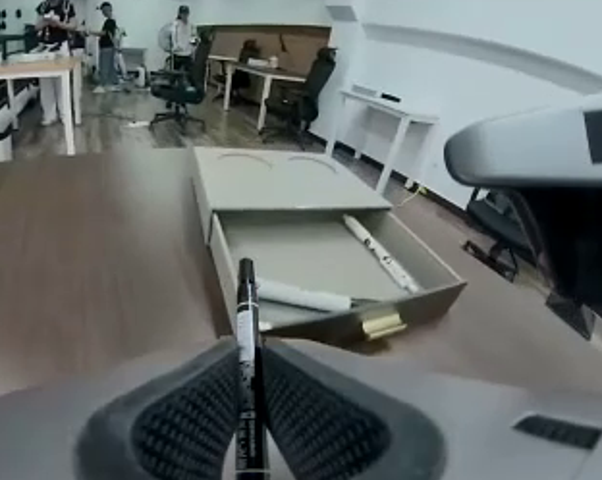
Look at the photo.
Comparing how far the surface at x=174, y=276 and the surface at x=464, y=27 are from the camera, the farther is the surface at x=464, y=27.
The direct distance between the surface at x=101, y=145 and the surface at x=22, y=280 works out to 249.8 centimeters.
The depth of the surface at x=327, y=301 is 25.0 centimeters.
